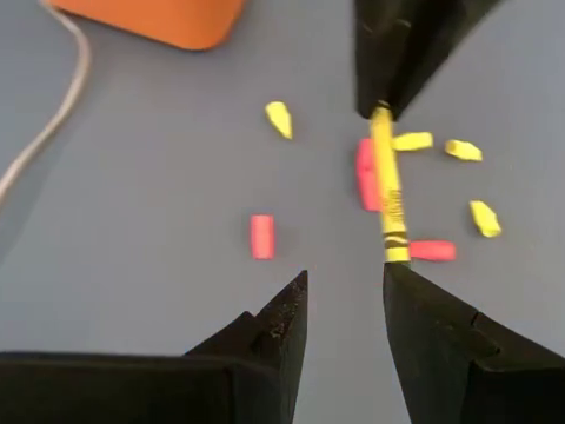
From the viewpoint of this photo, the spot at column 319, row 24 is 292 mm away.
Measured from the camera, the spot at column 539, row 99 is 283 mm away.
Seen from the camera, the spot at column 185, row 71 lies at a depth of 269 mm.
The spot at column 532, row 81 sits 288 mm from the camera.
